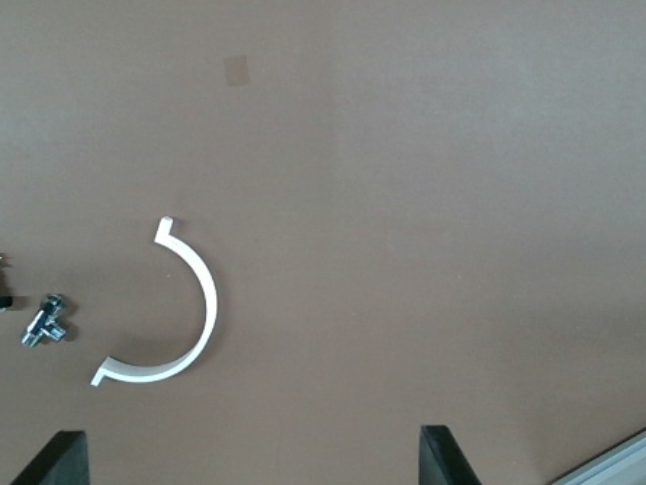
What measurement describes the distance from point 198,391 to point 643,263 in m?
0.49

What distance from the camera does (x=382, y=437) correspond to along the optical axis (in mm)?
627

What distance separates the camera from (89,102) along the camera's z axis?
0.56 m

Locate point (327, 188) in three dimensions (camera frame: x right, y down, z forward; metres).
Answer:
(0.004, -0.056, 0.583)

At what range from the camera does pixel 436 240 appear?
596mm

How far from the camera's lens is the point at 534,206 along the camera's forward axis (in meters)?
0.59

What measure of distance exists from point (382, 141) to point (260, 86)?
136mm

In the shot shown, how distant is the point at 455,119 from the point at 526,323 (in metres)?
0.23

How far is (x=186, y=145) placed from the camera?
57.0cm

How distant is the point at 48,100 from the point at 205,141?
0.17 m

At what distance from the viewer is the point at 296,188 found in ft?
1.91

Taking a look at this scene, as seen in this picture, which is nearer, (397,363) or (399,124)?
(399,124)

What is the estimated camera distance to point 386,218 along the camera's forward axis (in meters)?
0.59

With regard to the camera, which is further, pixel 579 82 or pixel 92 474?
pixel 92 474

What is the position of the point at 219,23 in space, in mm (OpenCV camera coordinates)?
(-104, -219, 553)

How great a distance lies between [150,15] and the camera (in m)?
0.55

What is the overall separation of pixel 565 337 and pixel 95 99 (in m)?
0.55

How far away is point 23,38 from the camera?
1.791 feet

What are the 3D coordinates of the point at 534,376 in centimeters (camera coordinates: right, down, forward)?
(22.8, 14.5, 62.3)

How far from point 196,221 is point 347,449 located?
0.30 meters
